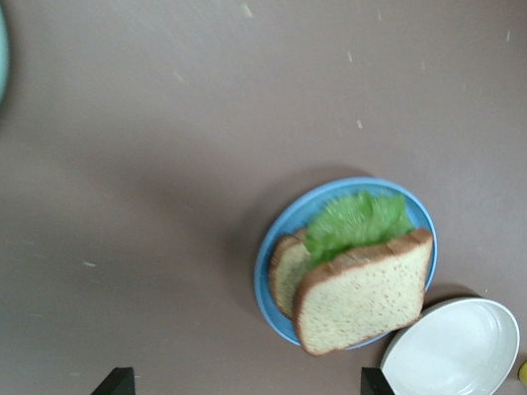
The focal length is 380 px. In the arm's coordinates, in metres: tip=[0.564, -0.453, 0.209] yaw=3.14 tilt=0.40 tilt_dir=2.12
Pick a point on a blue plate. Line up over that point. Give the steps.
Blue plate: pixel (267, 255)
Spot straight below the gripper: (209, 204)
Error right in the picture ≈ 0.050 m
Error up in the picture ≈ -0.053 m
Picture right, in the arm's axes = (cos(yaw), sin(yaw)) = (cos(3.14), sin(3.14)) = (-1.000, 0.002)
Picture up, in the arm's axes = (-sin(yaw), cos(yaw)) = (-0.002, -1.000)
Move = error right × picture right + error up × picture up = 0.050 × (-1.000, 0.002) + (-0.053) × (-0.002, -1.000) = (-0.050, 0.053) m
Target = tip + move = (0.564, -0.453) + (-0.050, 0.053) = (0.514, -0.400) m
Distance to move = √((-0.050)² + 0.053²) = 0.073 m
Lined up before the move (within 0.02 m)? 0.073 ≥ 0.02, so no
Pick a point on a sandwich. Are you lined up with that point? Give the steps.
Sandwich: pixel (365, 291)
Spot straight below the gripper: (209, 204)
Error right in the picture ≈ 0.127 m
Error up in the picture ≈ -0.071 m
Picture right, in the arm's axes = (cos(yaw), sin(yaw)) = (cos(3.14), sin(3.14)) = (-1.000, 0.002)
Picture up, in the arm's axes = (-sin(yaw), cos(yaw)) = (-0.002, -1.000)
Move = error right × picture right + error up × picture up = 0.127 × (-1.000, 0.002) + (-0.071) × (-0.002, -1.000) = (-0.127, 0.071) m
Target = tip + move = (0.564, -0.453) + (-0.127, 0.071) = (0.437, -0.382) m
Distance to move = √((-0.127)² + 0.071²) = 0.145 m
Lined up (within 0.02 m)? 0.145 ≥ 0.02, so no
